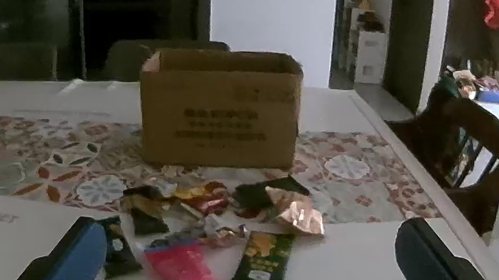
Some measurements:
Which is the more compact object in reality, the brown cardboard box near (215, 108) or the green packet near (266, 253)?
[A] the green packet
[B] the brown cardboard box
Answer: A
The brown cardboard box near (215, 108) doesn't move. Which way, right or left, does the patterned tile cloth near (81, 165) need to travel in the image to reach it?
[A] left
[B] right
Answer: B
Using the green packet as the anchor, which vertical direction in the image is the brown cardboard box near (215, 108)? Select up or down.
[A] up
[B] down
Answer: A
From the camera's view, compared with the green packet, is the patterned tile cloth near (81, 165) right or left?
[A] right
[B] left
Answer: B
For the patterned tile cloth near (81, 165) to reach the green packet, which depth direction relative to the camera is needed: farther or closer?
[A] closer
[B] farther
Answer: A
